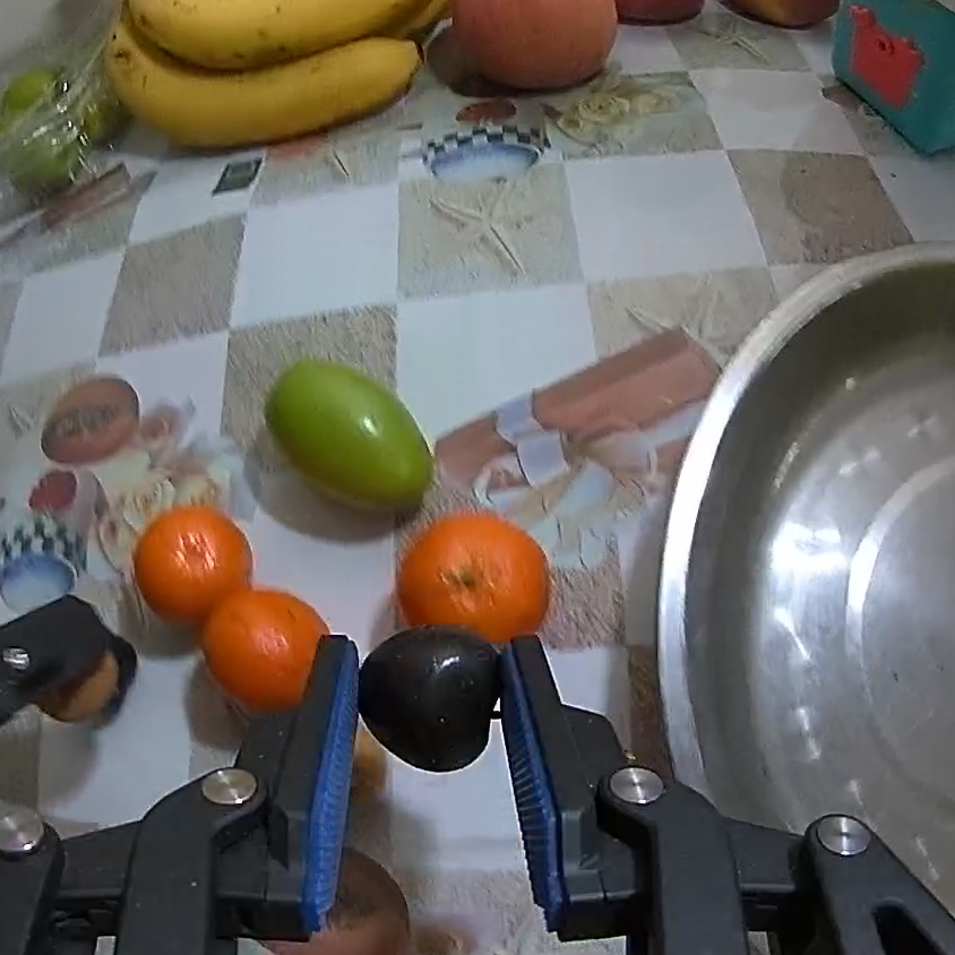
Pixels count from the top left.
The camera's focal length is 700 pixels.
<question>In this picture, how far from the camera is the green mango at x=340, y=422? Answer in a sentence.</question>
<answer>Measured from the camera, the green mango at x=340, y=422 is 19.2 cm away.</answer>
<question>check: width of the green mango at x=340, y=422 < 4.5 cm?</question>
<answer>yes</answer>
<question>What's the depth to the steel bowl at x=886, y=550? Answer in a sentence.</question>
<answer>The steel bowl at x=886, y=550 has a depth from the camera of 16.9 cm.</answer>
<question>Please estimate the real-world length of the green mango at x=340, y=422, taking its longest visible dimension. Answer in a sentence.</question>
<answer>The length of the green mango at x=340, y=422 is about 5.4 cm.</answer>
